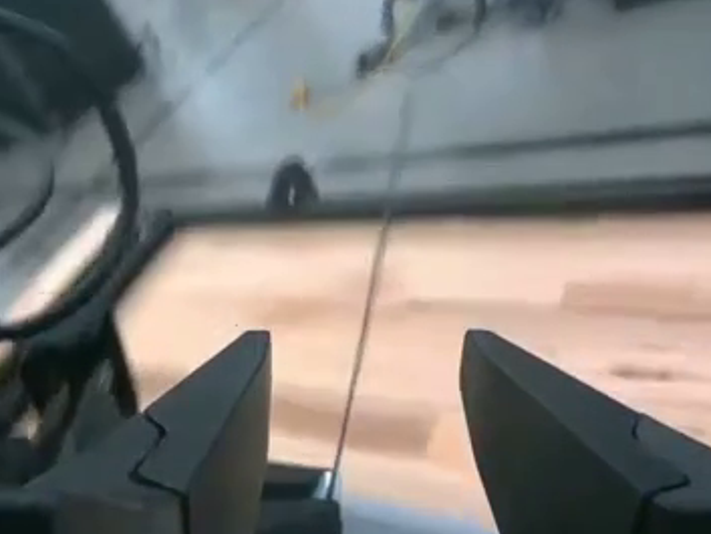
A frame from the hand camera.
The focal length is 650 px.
point (502,216) depth: 0.547 m
closest between point (409,53) and point (329,9): point (409,53)
sensor-to-point (540,371) distance: 0.090 m
